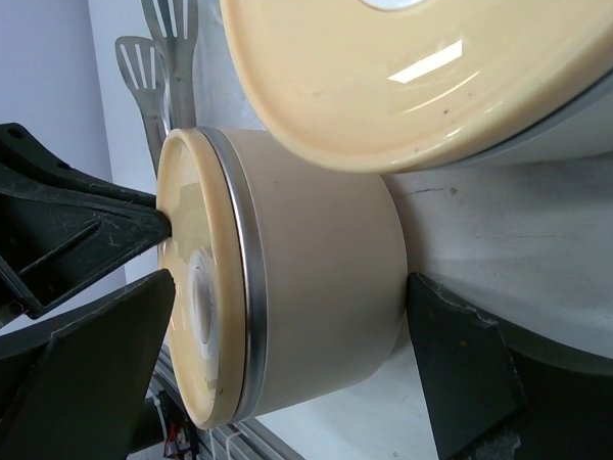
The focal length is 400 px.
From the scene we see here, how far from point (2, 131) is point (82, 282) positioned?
0.324 ft

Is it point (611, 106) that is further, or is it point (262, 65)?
point (262, 65)

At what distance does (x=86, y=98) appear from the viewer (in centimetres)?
80.2

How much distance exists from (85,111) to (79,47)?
0.13 m

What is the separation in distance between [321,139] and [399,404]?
0.451ft

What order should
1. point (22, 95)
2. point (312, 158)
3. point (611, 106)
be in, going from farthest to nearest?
point (22, 95)
point (312, 158)
point (611, 106)

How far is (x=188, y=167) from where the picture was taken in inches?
5.64

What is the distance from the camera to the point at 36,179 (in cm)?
21.4

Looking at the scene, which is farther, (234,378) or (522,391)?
(234,378)

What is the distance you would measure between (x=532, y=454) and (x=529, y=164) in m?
0.08

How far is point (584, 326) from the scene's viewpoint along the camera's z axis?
0.11 meters

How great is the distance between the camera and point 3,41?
73.3cm

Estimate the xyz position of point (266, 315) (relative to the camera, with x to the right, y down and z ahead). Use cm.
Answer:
(-1.2, 2.5, 11.6)

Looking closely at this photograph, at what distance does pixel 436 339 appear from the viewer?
0.379 feet

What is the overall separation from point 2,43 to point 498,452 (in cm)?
96.6

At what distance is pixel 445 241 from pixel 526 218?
1.20 inches

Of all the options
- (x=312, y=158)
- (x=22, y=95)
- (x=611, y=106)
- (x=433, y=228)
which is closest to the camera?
(x=611, y=106)

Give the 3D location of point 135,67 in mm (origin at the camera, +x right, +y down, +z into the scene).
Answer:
(-167, -158, 389)

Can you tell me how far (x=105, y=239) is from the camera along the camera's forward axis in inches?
7.97

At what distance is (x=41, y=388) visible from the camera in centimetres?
7.5

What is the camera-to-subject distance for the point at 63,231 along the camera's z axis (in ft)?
0.66

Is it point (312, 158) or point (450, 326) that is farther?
point (450, 326)

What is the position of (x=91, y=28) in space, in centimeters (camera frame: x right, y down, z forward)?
(-43.5, -40.8, 80.7)
